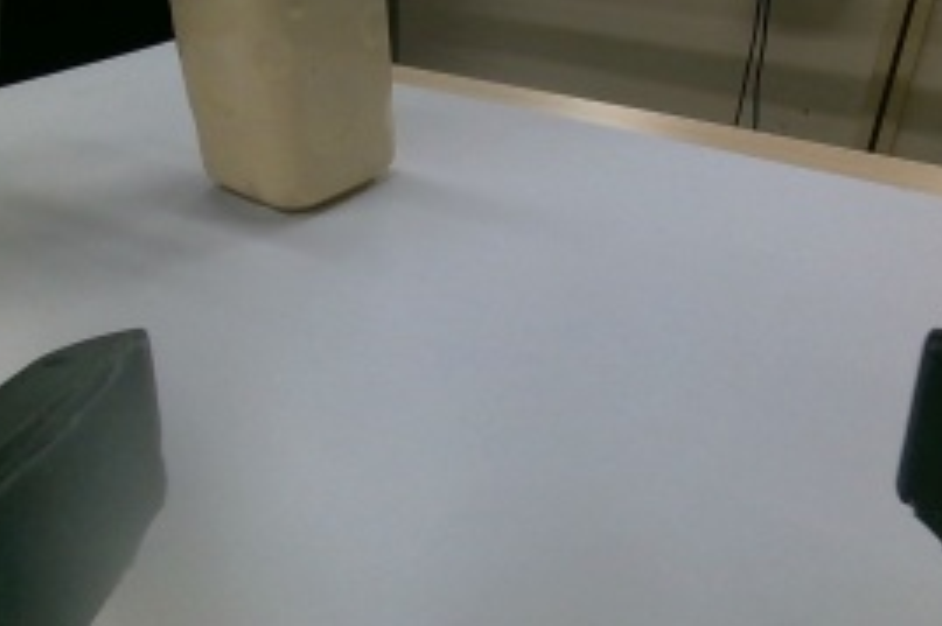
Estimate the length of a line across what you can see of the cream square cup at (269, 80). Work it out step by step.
Real size ≈ 9.8 cm
Opposite edges: (187, 94), (391, 60)
Size in the image = √((391 − 187)² + (94 − 60)²) = 207 px
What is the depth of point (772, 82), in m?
1.415
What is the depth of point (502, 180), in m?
0.401
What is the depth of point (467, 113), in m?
0.491
